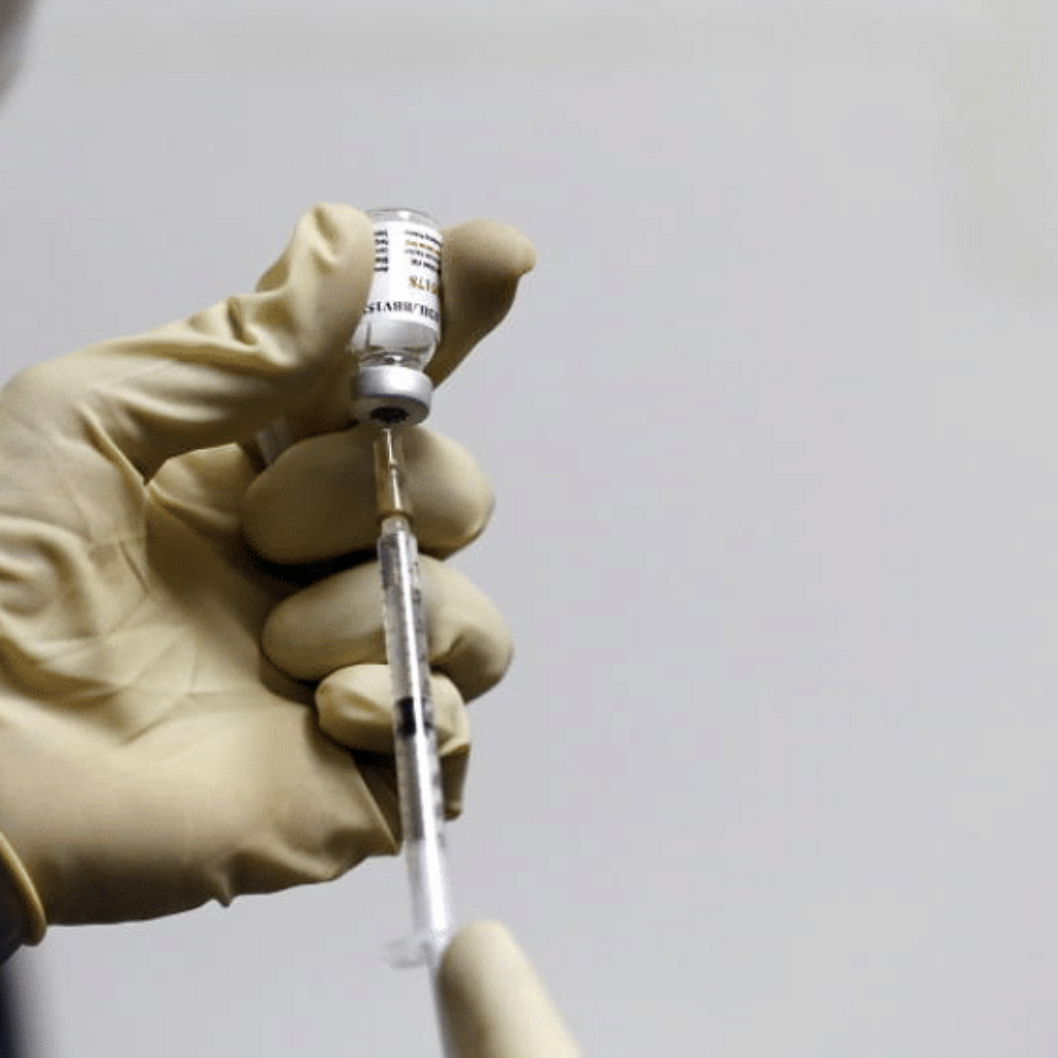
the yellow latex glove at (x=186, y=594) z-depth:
57 cm.
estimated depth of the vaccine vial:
54 cm.
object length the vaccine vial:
4 cm.
